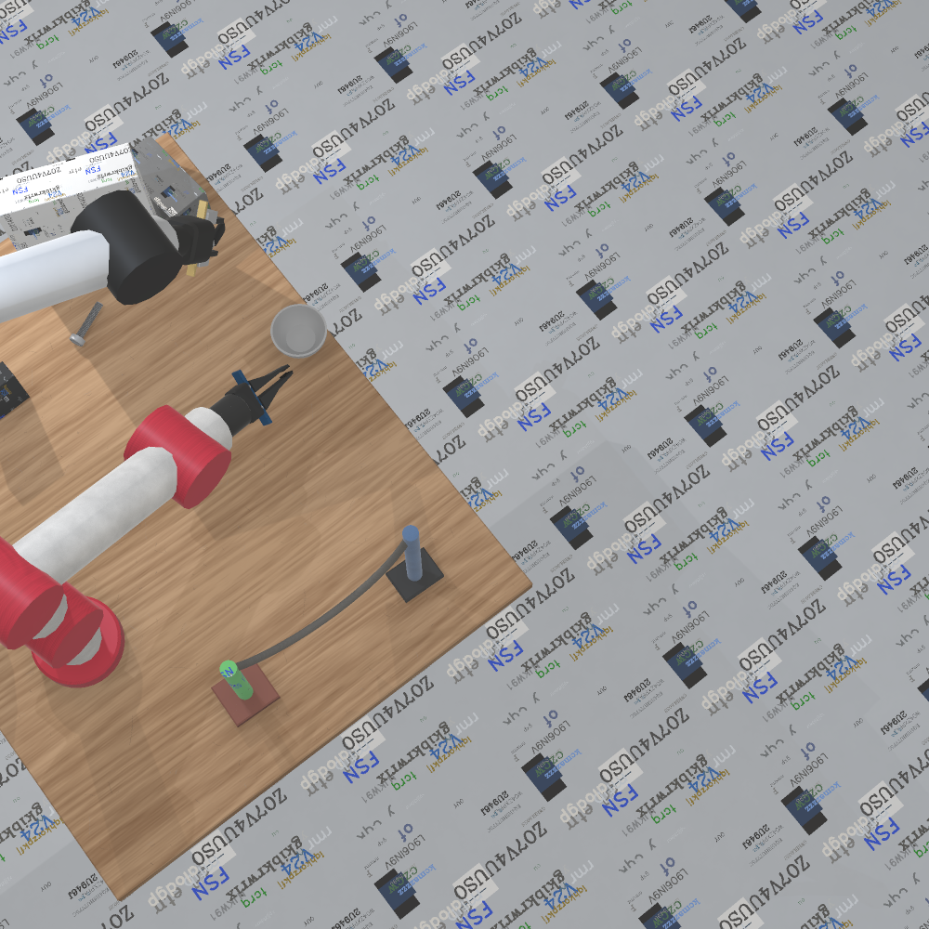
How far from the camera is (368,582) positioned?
2230mm

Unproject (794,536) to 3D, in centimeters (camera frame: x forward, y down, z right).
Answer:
(335.8, 14.7, 67.4)

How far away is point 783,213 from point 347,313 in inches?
38.23

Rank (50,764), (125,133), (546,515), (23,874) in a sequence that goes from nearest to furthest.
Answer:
(50,764) → (23,874) → (546,515) → (125,133)

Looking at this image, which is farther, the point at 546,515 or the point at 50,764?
the point at 546,515

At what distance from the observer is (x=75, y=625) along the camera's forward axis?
210.8cm

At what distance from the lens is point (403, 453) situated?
2.433 meters

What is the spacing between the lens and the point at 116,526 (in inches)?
81.45

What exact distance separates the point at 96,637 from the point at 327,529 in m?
0.362

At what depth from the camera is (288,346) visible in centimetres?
247.9

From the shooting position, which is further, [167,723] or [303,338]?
[303,338]

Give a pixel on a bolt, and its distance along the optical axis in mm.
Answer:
(85, 325), 2475 mm

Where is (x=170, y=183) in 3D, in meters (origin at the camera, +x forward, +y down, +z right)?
(2.482, -0.424, -0.443)

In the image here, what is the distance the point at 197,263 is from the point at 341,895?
1.438m

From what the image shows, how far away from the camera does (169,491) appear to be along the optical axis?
7.036 feet

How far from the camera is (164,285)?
80.36 inches

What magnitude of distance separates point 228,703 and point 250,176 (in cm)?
161.7

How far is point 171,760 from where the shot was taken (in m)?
2.296
